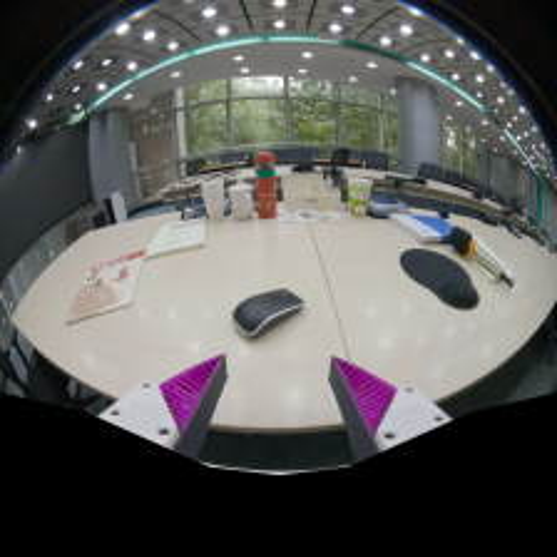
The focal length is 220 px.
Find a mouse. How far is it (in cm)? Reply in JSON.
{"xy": [257, 317], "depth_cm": 29.7}
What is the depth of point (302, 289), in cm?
38.4
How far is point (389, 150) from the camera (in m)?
4.644
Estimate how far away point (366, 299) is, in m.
0.352
